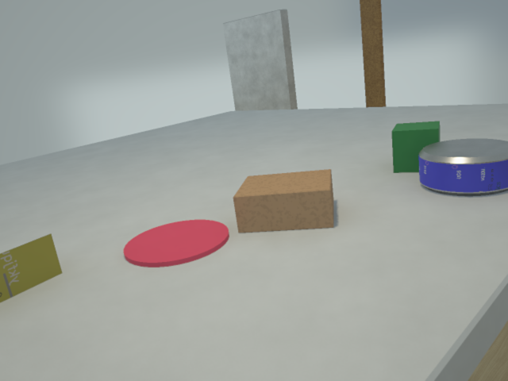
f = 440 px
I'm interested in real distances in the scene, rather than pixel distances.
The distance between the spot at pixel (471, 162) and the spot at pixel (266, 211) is 179 mm.
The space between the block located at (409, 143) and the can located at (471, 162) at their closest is 6 mm.
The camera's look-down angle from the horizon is 16 deg.
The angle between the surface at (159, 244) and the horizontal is 0 deg.
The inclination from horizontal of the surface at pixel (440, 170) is 90 deg.
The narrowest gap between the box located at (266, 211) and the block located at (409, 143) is 108 mm.
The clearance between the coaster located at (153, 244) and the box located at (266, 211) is 8 mm.
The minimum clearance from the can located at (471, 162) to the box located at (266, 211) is 86 mm.
